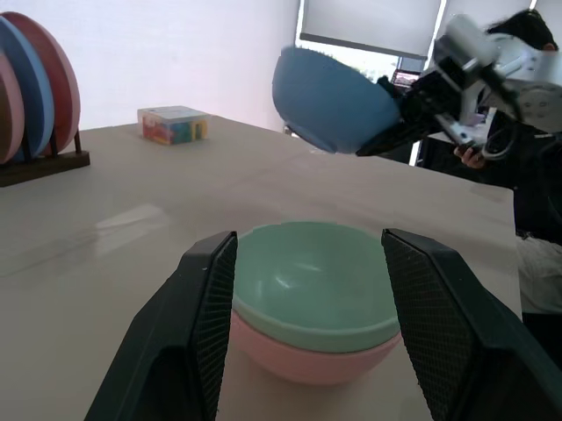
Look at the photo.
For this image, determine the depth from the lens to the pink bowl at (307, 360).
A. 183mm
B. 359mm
A
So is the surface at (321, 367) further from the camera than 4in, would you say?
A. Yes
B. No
A
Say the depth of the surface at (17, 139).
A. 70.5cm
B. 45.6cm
B
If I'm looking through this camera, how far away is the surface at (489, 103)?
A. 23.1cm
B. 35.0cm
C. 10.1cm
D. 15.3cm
B
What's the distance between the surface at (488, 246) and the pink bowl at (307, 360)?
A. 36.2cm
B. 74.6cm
A
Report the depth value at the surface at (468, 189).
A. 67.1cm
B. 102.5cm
A
